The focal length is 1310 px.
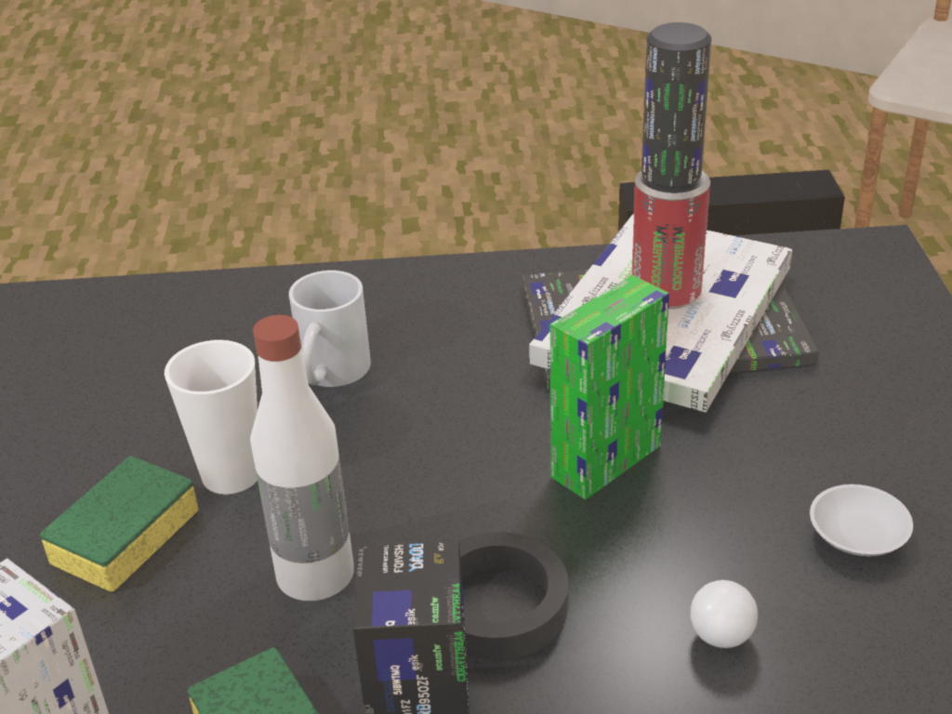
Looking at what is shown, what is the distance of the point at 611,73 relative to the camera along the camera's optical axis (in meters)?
3.574

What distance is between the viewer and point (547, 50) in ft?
12.186

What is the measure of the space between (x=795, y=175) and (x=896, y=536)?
1.774m

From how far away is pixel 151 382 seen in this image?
1208 millimetres

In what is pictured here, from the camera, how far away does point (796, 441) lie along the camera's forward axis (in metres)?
1.106

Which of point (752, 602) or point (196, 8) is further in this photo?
point (196, 8)

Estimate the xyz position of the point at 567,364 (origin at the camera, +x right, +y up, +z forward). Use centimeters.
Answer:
(7.0, -0.6, 99.4)

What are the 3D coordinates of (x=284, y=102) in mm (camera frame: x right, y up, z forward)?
(-514, 684, 3511)

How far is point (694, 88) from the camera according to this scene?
1.081m

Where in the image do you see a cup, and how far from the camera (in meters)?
(218, 411), 1.019 meters

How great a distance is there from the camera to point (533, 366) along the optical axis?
1.204 meters

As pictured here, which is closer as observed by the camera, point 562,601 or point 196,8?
point 562,601

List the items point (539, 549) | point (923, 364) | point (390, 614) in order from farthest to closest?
point (923, 364), point (539, 549), point (390, 614)

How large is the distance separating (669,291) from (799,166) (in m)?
2.057

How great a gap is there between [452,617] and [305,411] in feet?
0.614

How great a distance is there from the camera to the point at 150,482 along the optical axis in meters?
1.046

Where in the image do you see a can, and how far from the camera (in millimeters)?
[675, 104], 1086 millimeters

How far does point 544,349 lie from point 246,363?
10.65 inches

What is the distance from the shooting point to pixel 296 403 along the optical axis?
0.890 metres
